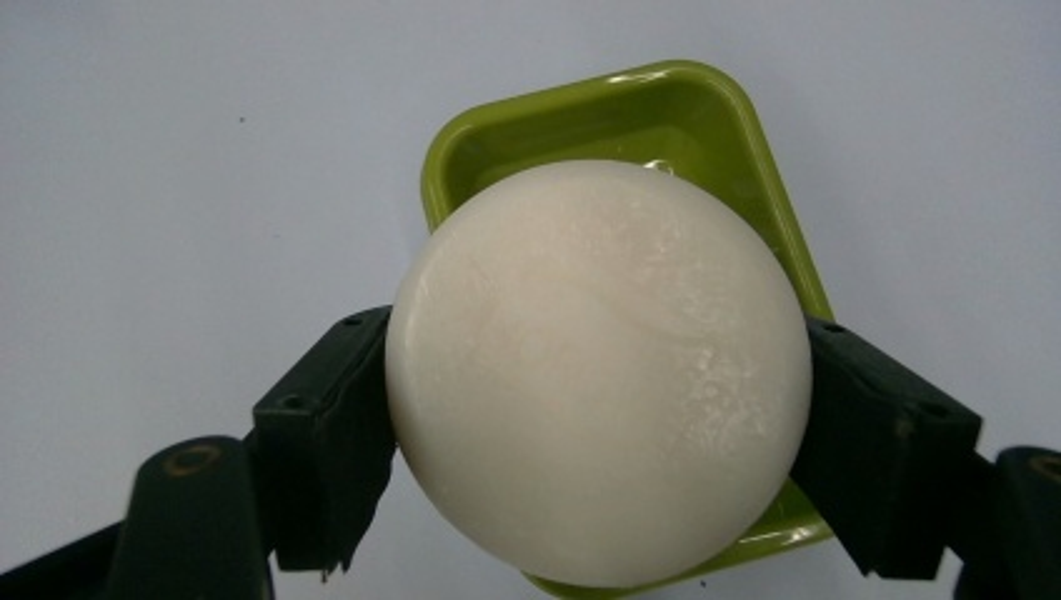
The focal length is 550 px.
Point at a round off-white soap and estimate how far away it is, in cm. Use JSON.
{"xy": [599, 353], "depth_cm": 7.2}
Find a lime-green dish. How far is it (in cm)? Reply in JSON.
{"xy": [661, 116], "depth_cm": 16.0}
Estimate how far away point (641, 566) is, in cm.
7.2
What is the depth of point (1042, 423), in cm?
16.2
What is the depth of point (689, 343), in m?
0.072
